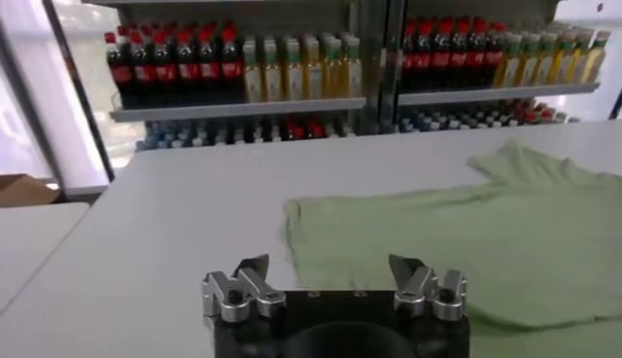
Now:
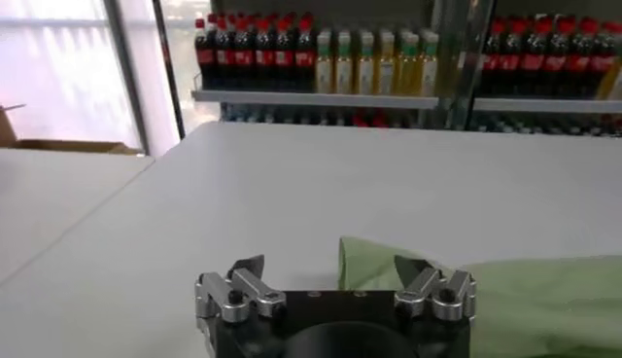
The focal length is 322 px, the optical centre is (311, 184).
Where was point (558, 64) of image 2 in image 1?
[461, 60]
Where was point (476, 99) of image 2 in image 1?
[399, 96]
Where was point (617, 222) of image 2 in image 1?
[531, 205]
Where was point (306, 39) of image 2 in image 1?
[231, 49]
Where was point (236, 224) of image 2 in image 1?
[203, 265]
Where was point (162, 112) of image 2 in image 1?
[74, 134]
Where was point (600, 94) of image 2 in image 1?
[495, 84]
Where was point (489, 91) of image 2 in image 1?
[409, 88]
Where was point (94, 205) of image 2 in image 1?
[30, 272]
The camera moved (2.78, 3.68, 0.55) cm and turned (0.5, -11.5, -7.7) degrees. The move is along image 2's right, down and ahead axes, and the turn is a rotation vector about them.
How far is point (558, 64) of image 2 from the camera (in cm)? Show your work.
Match in image 1: (461, 60)
Lens distortion: small
Without the rotation = (461, 60) rotated by (-0.5, 11.5, 7.7) degrees = (566, 76)
Disparity in y = 76 - 64 = 12 px
Pixels from centre = 76 - 184 = -108 px
Depth = (focal length · move down - pixels from centre · move ahead) / disparity = (322 · 3.68 - (-108) · 0.55) / 12 = (1184.96 - (-59.4)) / 12 = 1244.36 / 12 = 103.7 cm
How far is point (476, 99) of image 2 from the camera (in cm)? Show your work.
Match in image 1: (399, 96)
Lens distortion: small
Without the rotation = (399, 96) rotated by (-0.5, 11.5, 7.7) degrees = (485, 110)
Disparity in y = 110 - 99 = 11 px
Pixels from centre = 110 - 184 = -74 px
Depth = (focal length · move down - pixels from centre · move ahead) / disparity = (322 · 3.68 - (-74) · 0.55) / 11 = (1184.96 - (-40.7)) / 11 = 1225.66 / 11 = 111.4 cm
